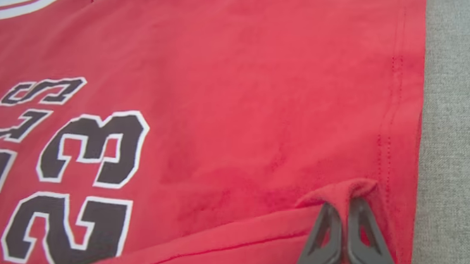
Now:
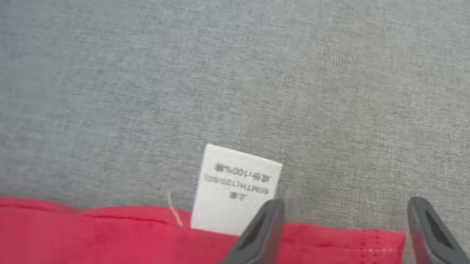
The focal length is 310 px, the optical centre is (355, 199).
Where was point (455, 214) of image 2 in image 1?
out of view
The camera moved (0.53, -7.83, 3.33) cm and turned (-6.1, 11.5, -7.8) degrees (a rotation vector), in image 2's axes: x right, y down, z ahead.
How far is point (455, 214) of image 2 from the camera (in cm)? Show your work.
Same point in image 1: out of view, so can't triangulate
Depth ~ 14.2 cm
